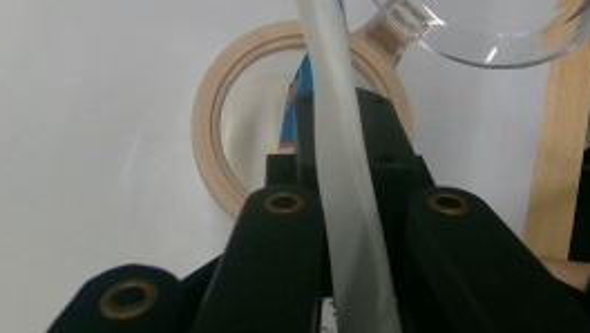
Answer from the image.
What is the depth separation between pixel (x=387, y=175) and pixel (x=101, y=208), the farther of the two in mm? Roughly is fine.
It's 158 mm deeper.
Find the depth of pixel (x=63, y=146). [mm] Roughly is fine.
247 mm.
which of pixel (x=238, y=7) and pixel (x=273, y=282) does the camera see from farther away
I'd go with pixel (x=238, y=7).
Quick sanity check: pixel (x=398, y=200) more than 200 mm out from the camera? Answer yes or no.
No.
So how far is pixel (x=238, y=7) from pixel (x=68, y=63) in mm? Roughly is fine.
My estimate is 94 mm.
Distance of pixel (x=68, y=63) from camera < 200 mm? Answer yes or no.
No.
